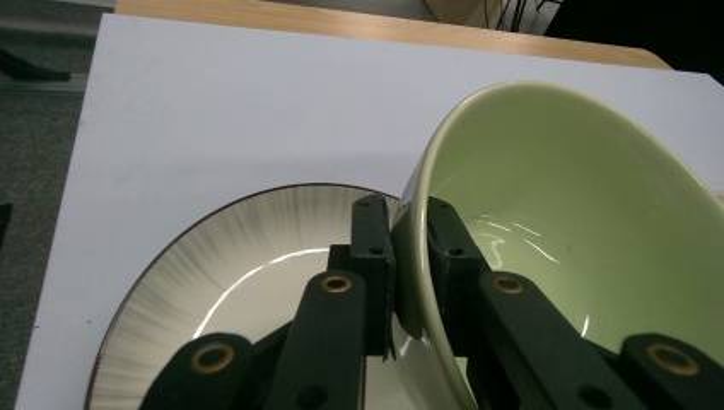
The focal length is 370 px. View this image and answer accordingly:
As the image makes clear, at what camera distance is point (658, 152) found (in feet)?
0.35

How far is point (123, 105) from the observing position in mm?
237

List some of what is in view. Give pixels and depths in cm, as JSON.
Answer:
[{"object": "plate", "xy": [212, 282], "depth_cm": 17.2}, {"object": "green bowl", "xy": [566, 231], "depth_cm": 14.1}]

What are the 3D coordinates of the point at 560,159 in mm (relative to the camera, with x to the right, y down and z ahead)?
(67, -15, 125)

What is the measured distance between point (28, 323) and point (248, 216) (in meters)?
0.76

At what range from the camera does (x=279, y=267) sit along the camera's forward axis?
0.19 meters

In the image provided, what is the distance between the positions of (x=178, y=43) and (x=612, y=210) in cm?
31.0

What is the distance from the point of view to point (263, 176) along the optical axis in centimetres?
23.1

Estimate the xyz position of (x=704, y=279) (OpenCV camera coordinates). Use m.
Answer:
(0.096, 0.021, 0.104)

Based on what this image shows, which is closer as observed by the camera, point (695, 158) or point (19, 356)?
point (695, 158)

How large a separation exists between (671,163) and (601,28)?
146.5cm

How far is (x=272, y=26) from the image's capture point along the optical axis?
36.9 centimetres

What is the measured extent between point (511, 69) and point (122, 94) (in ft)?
1.22

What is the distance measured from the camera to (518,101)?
10.1 cm

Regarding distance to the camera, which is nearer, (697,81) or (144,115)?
(144,115)

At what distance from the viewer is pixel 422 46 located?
1.265ft

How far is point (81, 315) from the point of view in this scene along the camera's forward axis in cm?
16.0

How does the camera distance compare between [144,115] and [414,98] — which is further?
[414,98]
